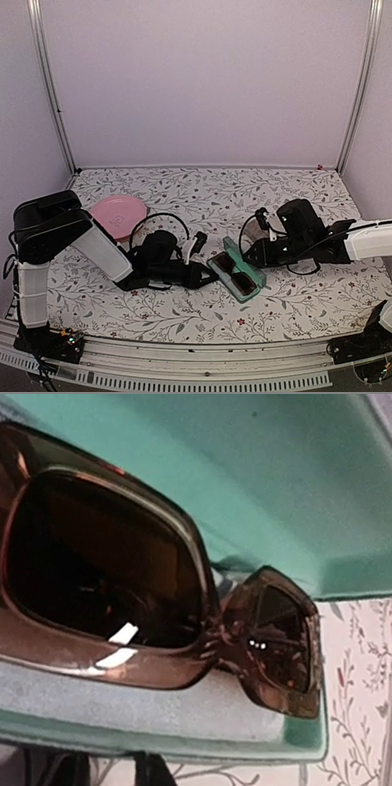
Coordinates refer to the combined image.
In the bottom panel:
> distance from the sunglasses seen at (116, 590) to the point at (107, 695)? [centimetres] Tell me briefly.
Roughly 2.6 centimetres.
> delta depth the point at (107, 695) vs the point at (36, 528)? [centimetres] Tell me briefly.
2.2 centimetres behind.
> The point at (36, 528) is how far from the point at (371, 761)? [centimetres] Answer in a sentence.
It's about 24.6 centimetres.
> Does the sunglasses seen at (116, 590) sit beyond the 4.7 centimetres mark from the camera? Yes or no?
yes
> Order the point at (64, 502) and the point at (371, 761) by distance to the camera: which is closest? Answer in a sentence.
Pretty sure it's the point at (64, 502).
> Are the camera and the point at (72, 748) separated by more than 5 centimetres? Yes or no?
yes
> the point at (388, 664) vs the point at (354, 406), which is further away
Answer in a sentence.
My answer is the point at (388, 664).
